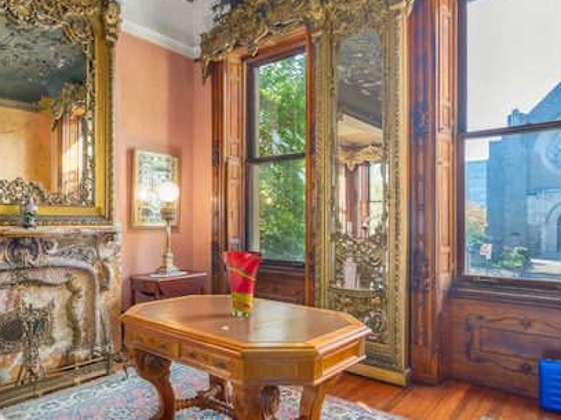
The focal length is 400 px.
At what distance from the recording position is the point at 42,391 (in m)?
2.82

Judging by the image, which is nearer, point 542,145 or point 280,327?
point 280,327

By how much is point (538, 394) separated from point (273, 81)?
369cm

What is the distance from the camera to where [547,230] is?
9.87 ft

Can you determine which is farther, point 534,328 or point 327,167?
point 327,167

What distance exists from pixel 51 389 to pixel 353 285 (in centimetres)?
257

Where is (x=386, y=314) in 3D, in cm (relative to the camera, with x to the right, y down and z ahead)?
(86, 86, 325)

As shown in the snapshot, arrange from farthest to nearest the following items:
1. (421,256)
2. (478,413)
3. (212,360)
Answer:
(421,256)
(478,413)
(212,360)

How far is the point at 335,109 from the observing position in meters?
3.64

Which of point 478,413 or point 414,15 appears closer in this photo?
point 478,413

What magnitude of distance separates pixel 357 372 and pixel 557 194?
204cm

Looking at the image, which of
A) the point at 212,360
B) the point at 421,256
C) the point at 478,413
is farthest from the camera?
the point at 421,256

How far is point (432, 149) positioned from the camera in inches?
126

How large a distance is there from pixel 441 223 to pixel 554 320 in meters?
0.99

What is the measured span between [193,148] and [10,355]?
2764 mm

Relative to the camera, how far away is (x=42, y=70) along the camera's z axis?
3202mm

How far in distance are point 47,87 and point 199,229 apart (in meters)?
2.09

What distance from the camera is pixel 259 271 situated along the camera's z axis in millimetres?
4289

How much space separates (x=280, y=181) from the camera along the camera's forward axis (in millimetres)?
4308

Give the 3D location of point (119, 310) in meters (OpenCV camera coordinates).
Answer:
(-1.51, 0.94, 3.56)

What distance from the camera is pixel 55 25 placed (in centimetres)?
328

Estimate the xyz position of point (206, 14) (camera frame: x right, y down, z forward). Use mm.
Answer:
(-836, -2155, 4441)

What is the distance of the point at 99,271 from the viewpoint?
3401 millimetres
